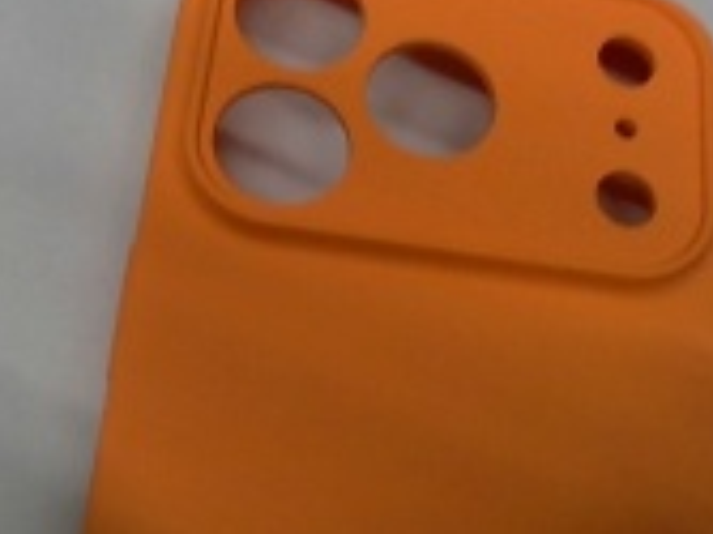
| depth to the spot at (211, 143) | 13 cm |
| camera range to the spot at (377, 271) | 13 cm |
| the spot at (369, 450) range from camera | 12 cm |
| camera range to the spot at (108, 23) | 14 cm |
